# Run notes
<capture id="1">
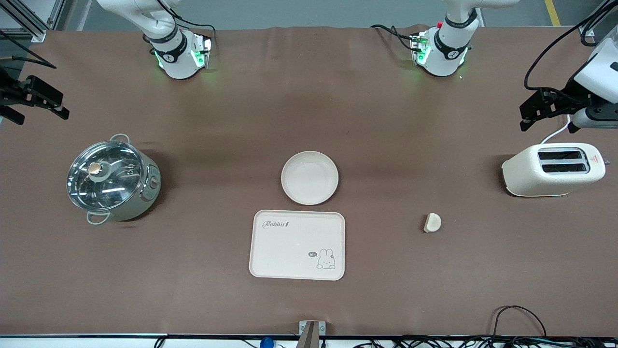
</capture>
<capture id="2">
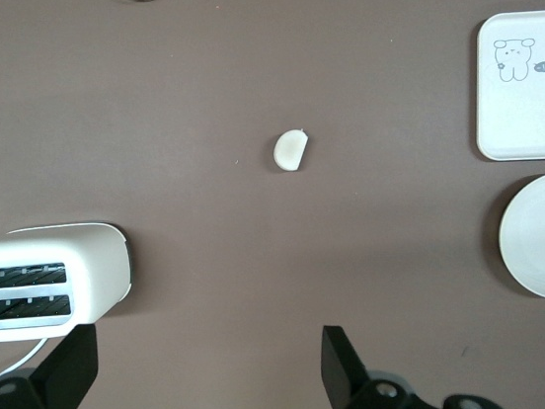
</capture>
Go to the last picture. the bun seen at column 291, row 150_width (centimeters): 4.4
